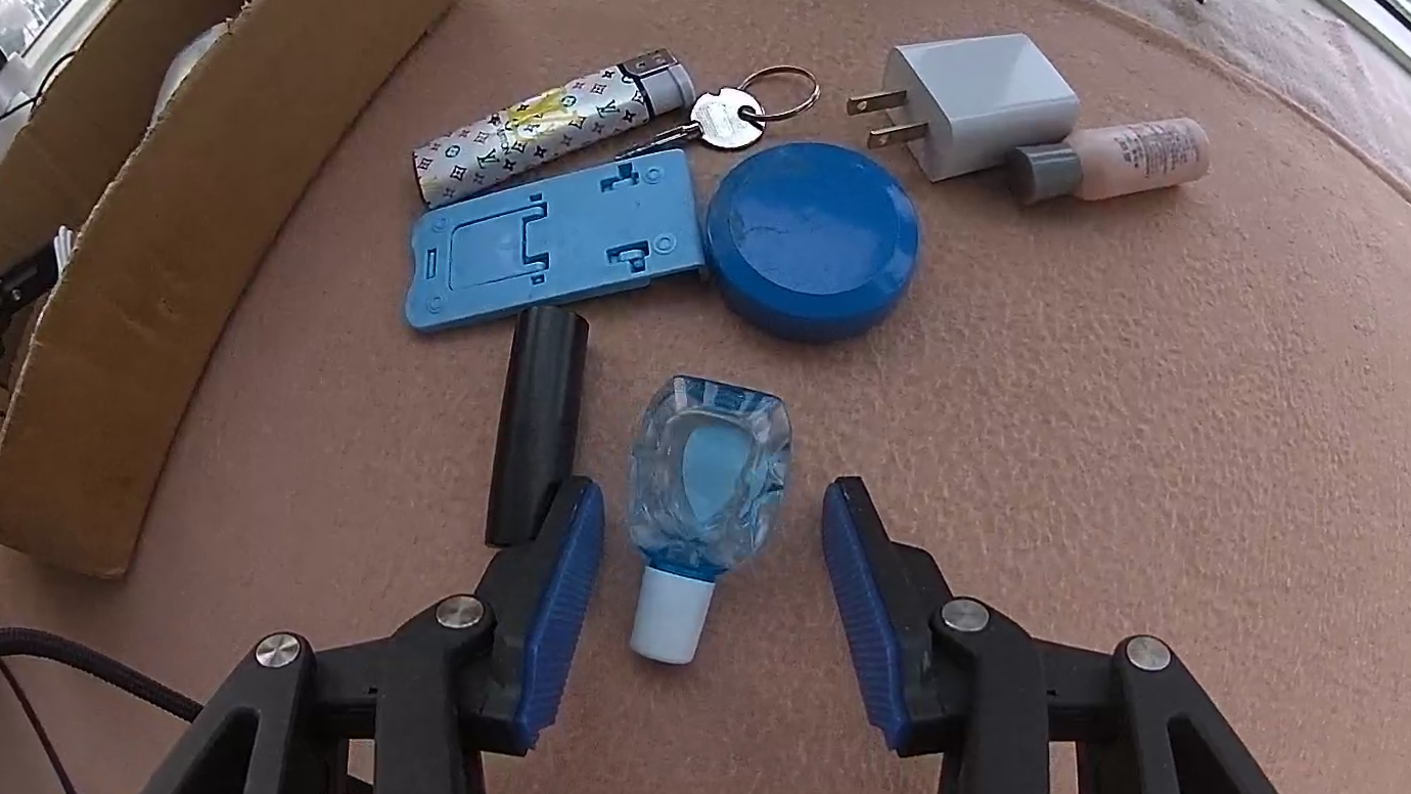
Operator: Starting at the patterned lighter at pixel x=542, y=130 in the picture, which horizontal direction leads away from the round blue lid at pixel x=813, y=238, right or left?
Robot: left
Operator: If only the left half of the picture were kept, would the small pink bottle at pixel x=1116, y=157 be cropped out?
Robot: yes
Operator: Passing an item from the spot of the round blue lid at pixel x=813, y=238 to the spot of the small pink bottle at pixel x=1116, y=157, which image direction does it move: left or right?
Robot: right
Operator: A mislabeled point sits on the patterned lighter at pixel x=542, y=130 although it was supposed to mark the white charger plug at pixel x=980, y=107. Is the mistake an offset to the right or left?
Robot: left
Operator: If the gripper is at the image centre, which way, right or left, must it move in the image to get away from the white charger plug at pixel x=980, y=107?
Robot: left
